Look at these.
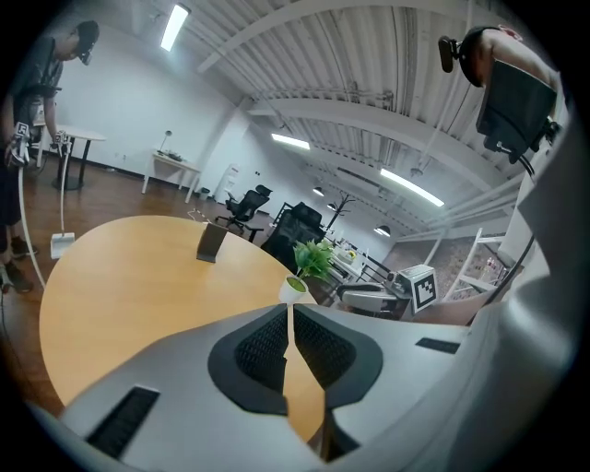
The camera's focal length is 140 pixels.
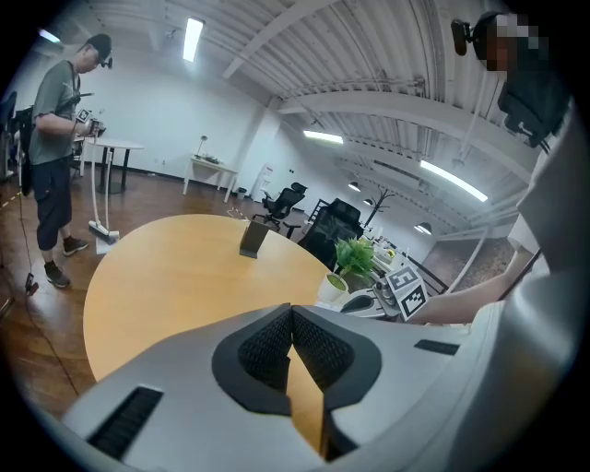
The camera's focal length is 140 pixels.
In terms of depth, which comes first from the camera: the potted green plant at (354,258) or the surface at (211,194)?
The potted green plant at (354,258)

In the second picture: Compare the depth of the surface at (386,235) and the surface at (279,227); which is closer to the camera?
The surface at (279,227)

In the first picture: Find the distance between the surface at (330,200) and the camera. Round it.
5.1 meters

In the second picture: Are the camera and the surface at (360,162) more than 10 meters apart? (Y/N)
N

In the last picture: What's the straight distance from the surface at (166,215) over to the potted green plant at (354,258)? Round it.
2.4 meters

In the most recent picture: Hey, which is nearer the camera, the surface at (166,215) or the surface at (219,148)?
The surface at (166,215)

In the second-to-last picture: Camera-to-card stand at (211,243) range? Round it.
0.5 meters

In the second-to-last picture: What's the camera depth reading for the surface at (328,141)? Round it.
3.3 meters

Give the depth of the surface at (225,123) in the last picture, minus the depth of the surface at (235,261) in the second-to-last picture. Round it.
2.1 meters

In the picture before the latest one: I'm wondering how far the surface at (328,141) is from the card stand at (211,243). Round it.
4.0 meters

